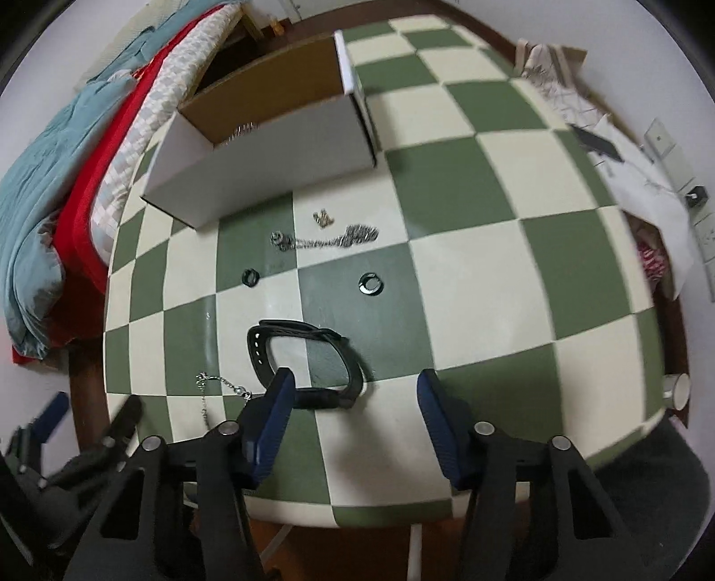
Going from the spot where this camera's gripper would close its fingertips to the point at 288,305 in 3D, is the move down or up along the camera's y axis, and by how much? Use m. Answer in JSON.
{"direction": "up", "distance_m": 0.035}

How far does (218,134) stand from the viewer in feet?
0.74

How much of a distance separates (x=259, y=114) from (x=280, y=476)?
0.32 metres

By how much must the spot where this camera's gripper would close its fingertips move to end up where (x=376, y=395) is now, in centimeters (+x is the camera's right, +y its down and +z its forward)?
(1.0, 1.5, 2.0)

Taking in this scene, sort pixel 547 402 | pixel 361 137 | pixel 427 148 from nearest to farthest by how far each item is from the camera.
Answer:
1. pixel 547 402
2. pixel 361 137
3. pixel 427 148

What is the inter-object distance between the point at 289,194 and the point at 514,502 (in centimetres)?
21.7

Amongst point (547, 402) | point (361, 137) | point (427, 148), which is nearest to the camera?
point (547, 402)

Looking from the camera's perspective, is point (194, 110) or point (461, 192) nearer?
point (461, 192)

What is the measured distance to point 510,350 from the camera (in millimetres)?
135

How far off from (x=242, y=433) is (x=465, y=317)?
4.90 inches

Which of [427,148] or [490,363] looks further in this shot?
[427,148]

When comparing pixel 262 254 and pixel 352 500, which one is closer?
pixel 352 500

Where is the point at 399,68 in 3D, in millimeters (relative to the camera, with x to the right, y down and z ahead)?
(45, -239, 201)

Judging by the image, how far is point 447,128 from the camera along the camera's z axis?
0.17m

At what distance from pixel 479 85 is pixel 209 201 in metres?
0.26

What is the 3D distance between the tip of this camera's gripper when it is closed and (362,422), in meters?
0.04

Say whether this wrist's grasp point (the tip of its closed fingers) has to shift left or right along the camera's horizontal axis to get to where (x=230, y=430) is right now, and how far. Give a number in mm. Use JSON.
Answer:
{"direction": "left", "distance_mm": 39}

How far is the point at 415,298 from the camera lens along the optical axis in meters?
0.15

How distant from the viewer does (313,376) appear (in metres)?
0.16

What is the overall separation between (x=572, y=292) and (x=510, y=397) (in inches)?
2.94

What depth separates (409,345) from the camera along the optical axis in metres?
0.15

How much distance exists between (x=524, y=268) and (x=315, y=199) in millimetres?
148

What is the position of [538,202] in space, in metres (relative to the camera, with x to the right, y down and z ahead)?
(0.121, -0.067, 0.144)

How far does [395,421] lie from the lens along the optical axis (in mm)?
144

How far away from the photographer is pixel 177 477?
58mm

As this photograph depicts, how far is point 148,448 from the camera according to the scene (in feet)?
0.18

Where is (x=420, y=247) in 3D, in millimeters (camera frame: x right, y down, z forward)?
(39, -34, 160)
